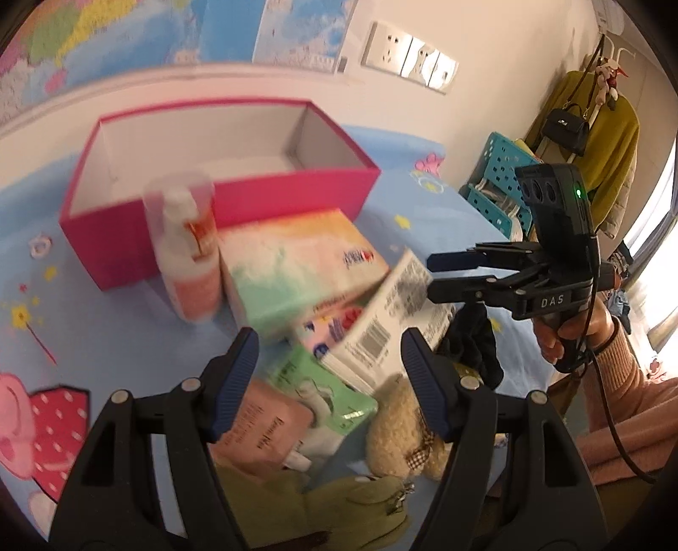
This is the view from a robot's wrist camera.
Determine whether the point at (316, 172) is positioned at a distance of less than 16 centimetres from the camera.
no
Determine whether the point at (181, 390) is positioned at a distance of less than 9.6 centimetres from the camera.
yes
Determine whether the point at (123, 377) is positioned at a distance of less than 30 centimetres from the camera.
yes
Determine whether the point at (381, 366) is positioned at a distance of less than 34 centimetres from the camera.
yes
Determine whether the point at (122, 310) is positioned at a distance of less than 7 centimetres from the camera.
no
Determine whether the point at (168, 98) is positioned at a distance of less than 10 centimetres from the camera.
no
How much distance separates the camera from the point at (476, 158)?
72.0 centimetres
